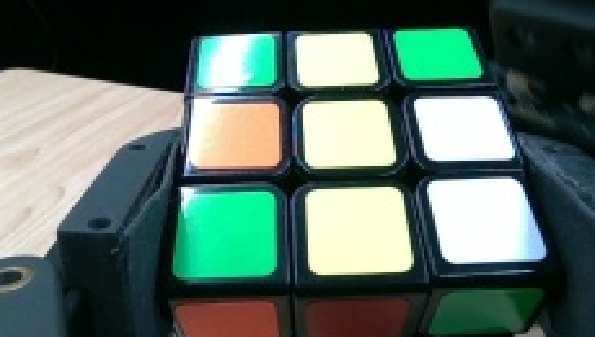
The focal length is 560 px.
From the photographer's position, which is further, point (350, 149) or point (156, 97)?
point (156, 97)

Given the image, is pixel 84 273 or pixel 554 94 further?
pixel 554 94

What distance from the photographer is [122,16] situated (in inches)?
53.44

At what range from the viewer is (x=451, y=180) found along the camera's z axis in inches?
3.37

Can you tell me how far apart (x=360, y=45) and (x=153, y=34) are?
4.364ft

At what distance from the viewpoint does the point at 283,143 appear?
0.092 m

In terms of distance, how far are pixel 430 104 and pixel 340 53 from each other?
0.71 inches

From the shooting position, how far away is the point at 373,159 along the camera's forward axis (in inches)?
3.49

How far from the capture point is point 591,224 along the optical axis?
7.0cm

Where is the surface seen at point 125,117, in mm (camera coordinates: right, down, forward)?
(-164, -48, 531)

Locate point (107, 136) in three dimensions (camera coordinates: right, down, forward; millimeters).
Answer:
(-169, -29, 495)

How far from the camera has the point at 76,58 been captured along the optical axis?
1.465 metres

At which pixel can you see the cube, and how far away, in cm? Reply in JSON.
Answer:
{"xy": [347, 229], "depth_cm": 8.2}

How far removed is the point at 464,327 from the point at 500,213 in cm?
1.8

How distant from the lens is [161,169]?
0.296ft

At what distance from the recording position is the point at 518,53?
18.9cm

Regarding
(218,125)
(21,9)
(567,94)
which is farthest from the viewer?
(21,9)

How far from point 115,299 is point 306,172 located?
0.111ft
